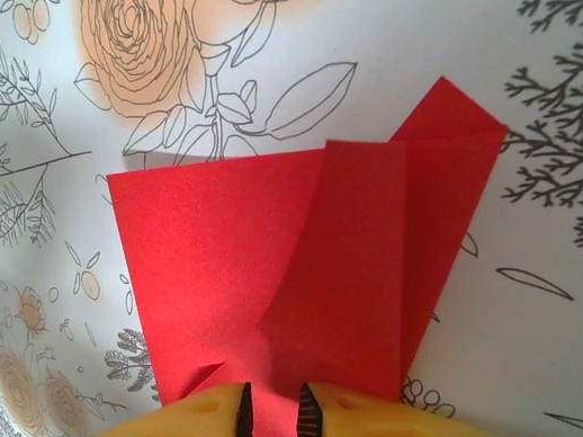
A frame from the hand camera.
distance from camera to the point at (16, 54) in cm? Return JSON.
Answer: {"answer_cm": 12.6}
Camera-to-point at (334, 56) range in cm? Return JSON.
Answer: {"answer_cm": 7.3}
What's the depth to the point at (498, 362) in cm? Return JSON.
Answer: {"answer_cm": 6.9}
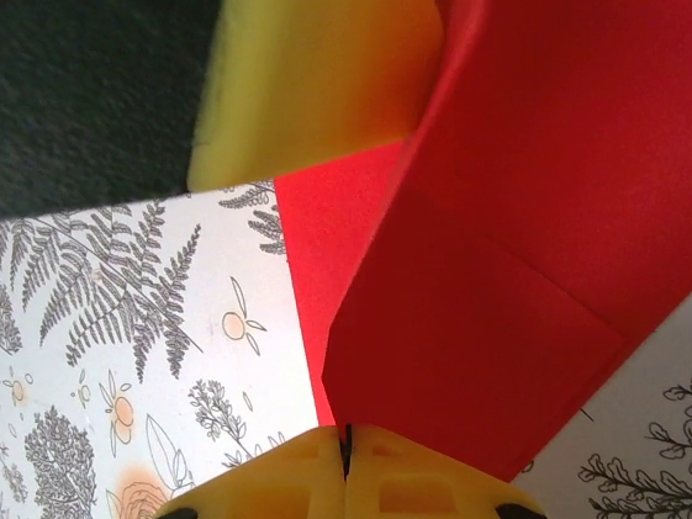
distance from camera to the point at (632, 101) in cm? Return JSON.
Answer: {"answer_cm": 7.9}
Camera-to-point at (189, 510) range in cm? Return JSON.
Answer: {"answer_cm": 6.2}
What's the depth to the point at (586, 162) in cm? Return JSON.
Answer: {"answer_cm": 8.3}
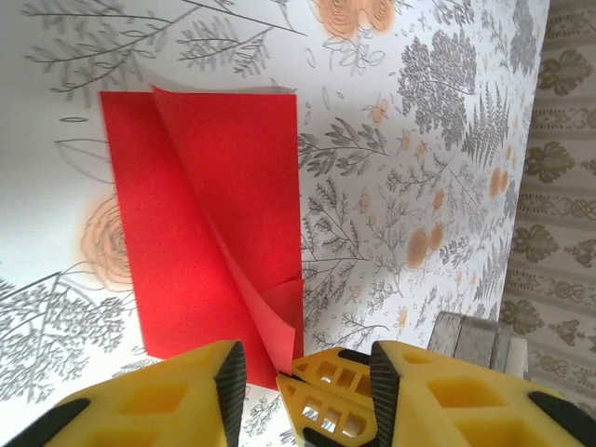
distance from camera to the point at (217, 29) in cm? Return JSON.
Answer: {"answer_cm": 15.6}
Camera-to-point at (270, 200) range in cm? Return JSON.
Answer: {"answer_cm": 19.3}
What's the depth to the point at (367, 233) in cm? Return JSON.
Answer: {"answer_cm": 27.0}
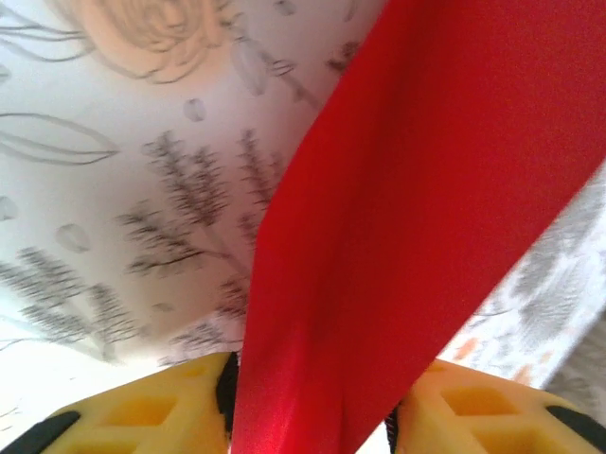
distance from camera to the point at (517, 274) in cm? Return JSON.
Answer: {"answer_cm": 23.4}
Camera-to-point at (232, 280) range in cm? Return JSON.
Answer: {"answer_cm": 10.6}
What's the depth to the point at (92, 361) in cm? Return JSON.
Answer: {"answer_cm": 9.2}
